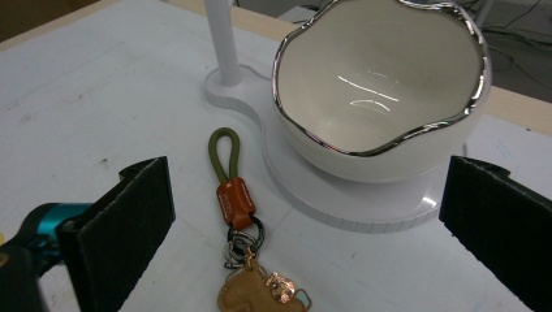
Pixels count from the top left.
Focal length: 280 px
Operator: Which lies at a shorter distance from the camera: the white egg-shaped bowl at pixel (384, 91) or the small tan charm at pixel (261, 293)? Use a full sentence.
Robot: Comparing the white egg-shaped bowl at pixel (384, 91) and the small tan charm at pixel (261, 293), the smaller distance from the camera belongs to the small tan charm.
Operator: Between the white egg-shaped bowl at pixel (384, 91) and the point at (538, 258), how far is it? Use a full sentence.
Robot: Between the point at (538, 258) and the white egg-shaped bowl at pixel (384, 91), the distance is 18.6 cm.
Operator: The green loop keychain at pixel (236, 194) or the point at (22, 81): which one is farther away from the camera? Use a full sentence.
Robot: Out of the green loop keychain at pixel (236, 194) and the point at (22, 81), the one further from the camera is the point at (22, 81).
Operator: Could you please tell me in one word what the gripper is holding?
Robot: Nothing
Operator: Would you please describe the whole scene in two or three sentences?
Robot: A cream-white bowl with a wavy, shiny silver rim rests on a white base that has an upright post. In front of it on a white tabletop lies a keychain with a green cord loop, a brown leather piece, metal rings and a tan charm. Dark gripper fingers show at the left and right edges, and some cables are visible in the background.
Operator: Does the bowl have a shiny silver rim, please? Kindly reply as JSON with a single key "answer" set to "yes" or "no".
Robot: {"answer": "yes"}
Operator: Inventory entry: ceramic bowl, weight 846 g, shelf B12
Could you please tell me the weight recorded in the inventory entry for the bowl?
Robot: It is 846 g.
